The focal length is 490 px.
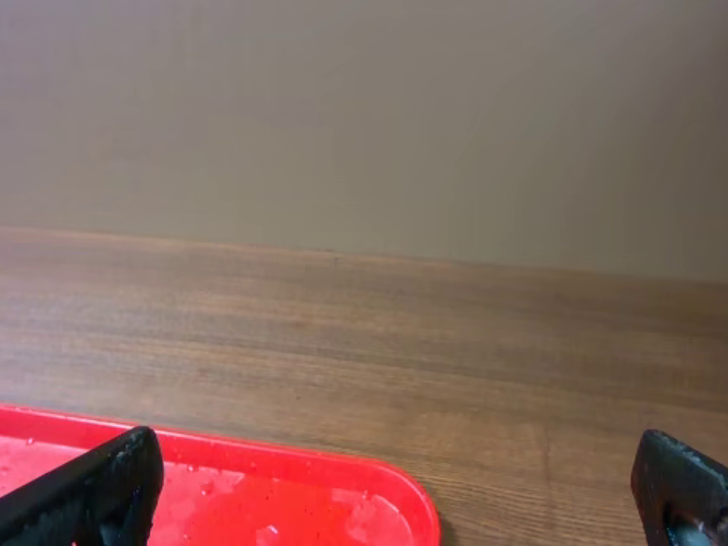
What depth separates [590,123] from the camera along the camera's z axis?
0.522m

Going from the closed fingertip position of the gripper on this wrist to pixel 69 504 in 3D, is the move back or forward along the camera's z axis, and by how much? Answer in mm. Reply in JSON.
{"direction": "back", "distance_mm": 23}

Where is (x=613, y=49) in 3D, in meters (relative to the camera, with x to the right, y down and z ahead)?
(0.258, -0.232, 0.488)

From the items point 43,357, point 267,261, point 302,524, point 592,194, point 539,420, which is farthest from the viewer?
point 267,261

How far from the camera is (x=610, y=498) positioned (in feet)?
0.980

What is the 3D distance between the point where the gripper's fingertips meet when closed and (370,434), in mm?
270

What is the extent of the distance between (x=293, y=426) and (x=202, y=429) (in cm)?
6.4

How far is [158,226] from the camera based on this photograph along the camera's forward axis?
682 millimetres

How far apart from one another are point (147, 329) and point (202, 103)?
28.3 cm

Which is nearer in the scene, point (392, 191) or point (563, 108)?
point (563, 108)

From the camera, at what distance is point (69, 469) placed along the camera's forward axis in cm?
7.6

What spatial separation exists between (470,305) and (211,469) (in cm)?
30.3

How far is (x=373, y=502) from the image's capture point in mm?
296

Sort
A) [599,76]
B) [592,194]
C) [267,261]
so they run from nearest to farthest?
1. [599,76]
2. [592,194]
3. [267,261]

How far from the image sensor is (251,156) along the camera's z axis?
615 mm

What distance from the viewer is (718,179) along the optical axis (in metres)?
0.520

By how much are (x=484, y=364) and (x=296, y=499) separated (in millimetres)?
200

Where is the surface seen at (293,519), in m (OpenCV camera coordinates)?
(-0.040, 0.143, 0.287)

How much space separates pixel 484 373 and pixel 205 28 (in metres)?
0.479

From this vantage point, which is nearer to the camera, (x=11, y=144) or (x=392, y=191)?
(x=392, y=191)

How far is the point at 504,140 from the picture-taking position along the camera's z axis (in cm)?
54.8

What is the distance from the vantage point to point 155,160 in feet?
2.104

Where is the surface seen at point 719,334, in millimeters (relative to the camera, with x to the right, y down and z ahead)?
(354, 61, 463)

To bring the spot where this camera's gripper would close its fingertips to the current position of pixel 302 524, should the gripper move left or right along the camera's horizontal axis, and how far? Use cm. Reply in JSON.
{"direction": "left", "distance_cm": 4.1}

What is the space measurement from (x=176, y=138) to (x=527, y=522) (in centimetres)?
56.6

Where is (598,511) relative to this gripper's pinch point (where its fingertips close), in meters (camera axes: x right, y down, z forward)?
(0.137, 0.112, 0.195)

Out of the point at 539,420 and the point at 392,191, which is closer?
the point at 539,420
